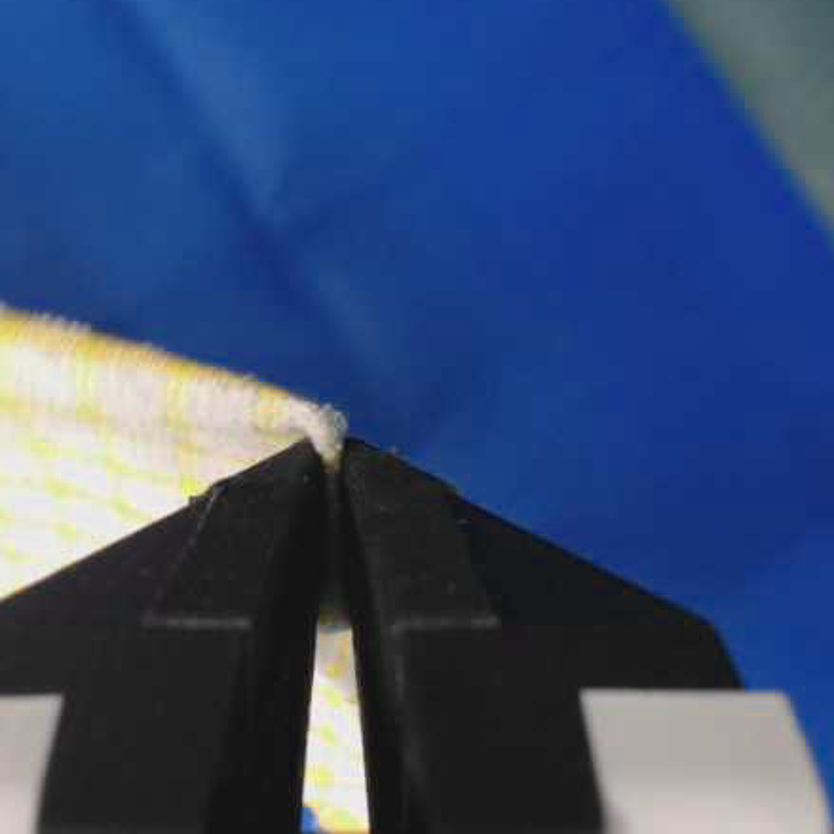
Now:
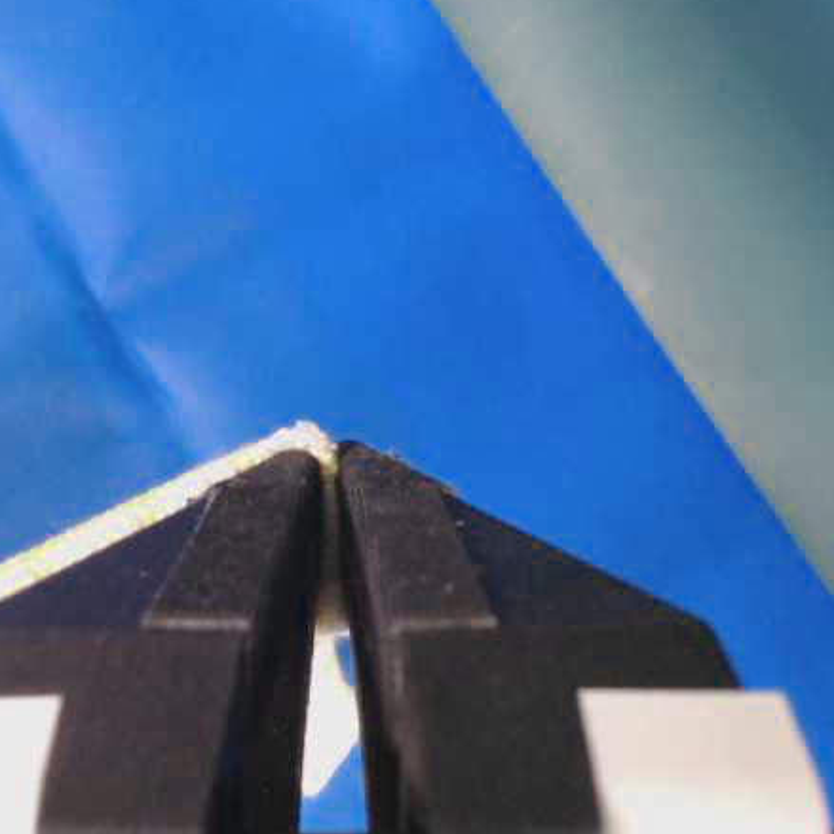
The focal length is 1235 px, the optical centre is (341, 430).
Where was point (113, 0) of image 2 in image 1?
out of view
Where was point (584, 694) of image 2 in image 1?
on the gripper
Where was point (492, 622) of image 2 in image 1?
on the gripper
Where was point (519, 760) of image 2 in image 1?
on the gripper
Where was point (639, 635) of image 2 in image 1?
on the gripper
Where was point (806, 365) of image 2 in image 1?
out of view
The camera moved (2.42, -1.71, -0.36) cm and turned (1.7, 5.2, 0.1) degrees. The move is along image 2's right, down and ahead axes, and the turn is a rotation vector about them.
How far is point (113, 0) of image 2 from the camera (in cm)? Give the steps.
In image 1: out of view, so can't triangulate
Depth by eye ≈ 34.7 cm
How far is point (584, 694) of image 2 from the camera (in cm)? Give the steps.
In image 1: it moves with the camera, so can't triangulate
Depth by eye ≈ 7.8 cm
